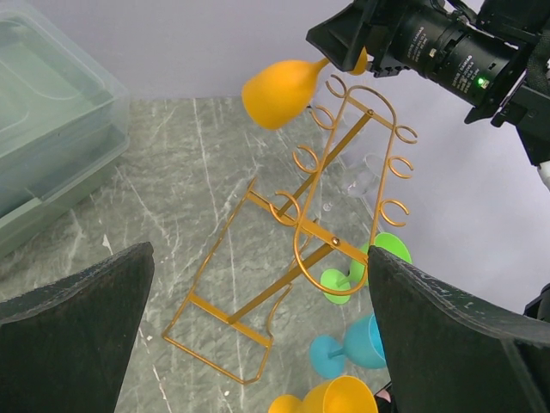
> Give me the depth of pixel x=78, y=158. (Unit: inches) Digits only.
19.2
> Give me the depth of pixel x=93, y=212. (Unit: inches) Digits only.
23.4
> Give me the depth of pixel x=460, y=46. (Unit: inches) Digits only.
13.1
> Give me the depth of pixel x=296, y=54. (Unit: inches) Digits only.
34.2
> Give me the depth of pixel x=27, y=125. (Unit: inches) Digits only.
15.5
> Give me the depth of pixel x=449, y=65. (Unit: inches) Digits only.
13.5
